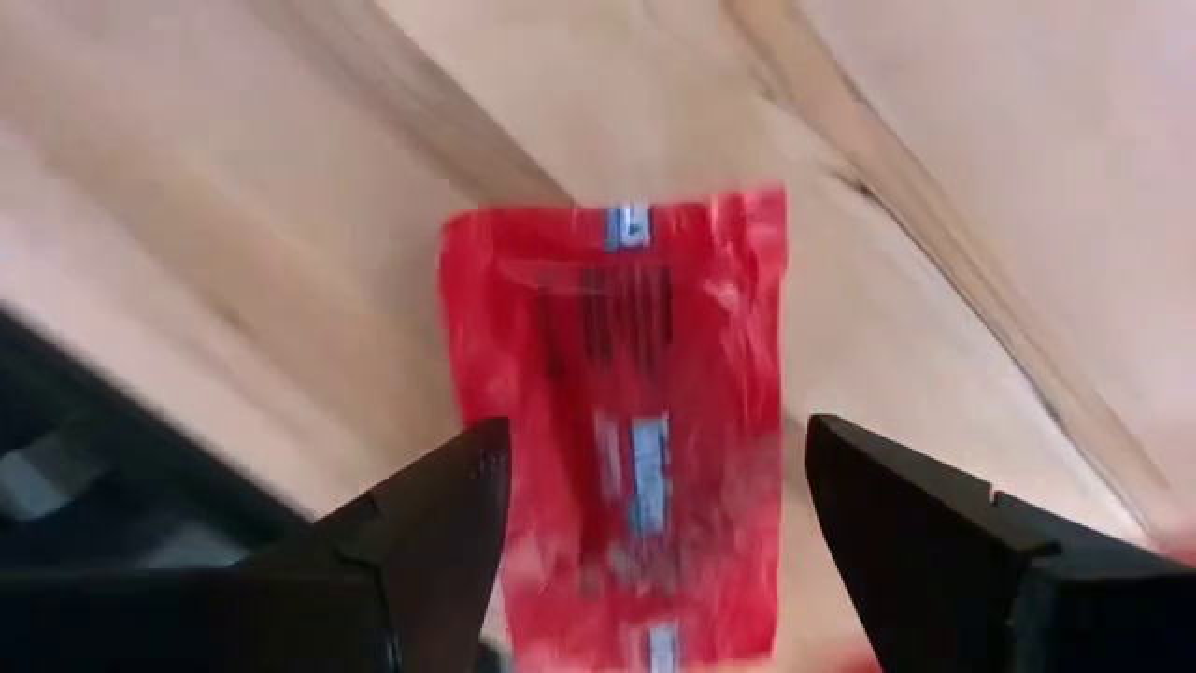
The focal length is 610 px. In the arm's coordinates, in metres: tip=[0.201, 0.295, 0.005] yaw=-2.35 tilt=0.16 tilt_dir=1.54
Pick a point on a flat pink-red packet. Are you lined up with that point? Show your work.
Flat pink-red packet: pixel (617, 412)
Where the gripper would land: (669, 434)
Gap right in the picture ≈ -0.010 m
Gap up in the picture ≈ 0.004 m
Picture right, in the arm's axes = (cos(yaw), sin(yaw)) = (cos(-2.35), sin(-2.35)) = (-0.703, -0.711)
Picture up, in the arm's axes = (-sin(yaw), cos(yaw)) = (0.711, -0.703)
Move = gap right * picture right + gap up * picture up = -0.010 * (-0.703, -0.711) + 0.004 * (0.711, -0.703) = (0.010, 0.004) m
Target = tip + move = (0.201, 0.295) + (0.010, 0.004) = (0.211, 0.299) m
Distance to move = sqrt(0.010^2 + 0.004^2) = 0.011 m
Lined up (within 0.02 m)? 0.011 < 0.02, so yes
